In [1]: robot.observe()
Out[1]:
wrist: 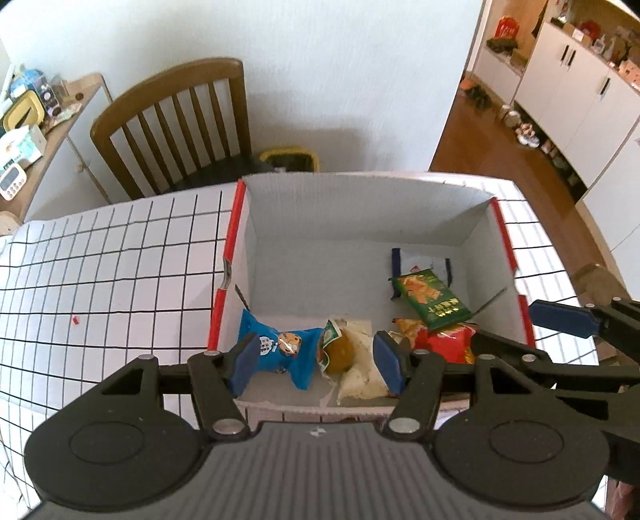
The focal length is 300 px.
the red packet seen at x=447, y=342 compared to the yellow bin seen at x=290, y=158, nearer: the red packet
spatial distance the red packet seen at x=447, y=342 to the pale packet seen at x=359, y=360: 8.7 cm
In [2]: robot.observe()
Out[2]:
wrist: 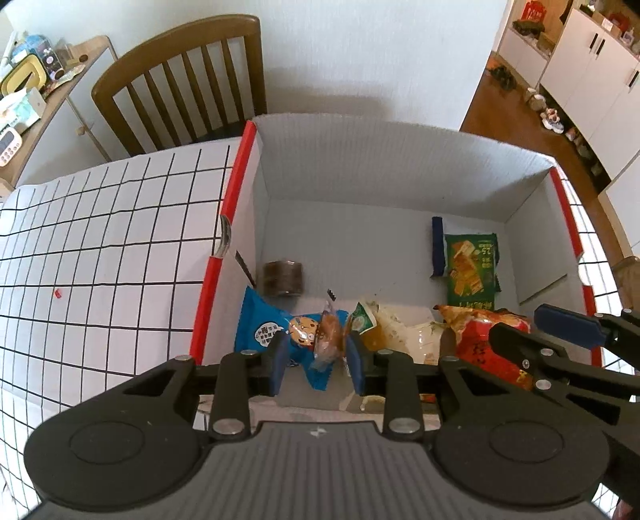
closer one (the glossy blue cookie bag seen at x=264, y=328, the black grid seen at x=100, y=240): the glossy blue cookie bag
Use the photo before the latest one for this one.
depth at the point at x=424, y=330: 27.0 cm
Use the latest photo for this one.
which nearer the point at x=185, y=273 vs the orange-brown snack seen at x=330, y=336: the orange-brown snack seen at x=330, y=336
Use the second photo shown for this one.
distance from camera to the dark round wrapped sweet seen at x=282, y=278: 24.6 cm
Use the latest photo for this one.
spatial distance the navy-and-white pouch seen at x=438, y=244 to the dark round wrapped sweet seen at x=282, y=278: 15.2 cm
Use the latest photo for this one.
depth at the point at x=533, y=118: 158.6 cm
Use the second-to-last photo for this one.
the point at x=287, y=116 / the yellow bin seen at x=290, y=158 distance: 17.3 cm
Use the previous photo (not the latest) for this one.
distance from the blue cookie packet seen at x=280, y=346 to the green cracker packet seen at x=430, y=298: 15.4 cm
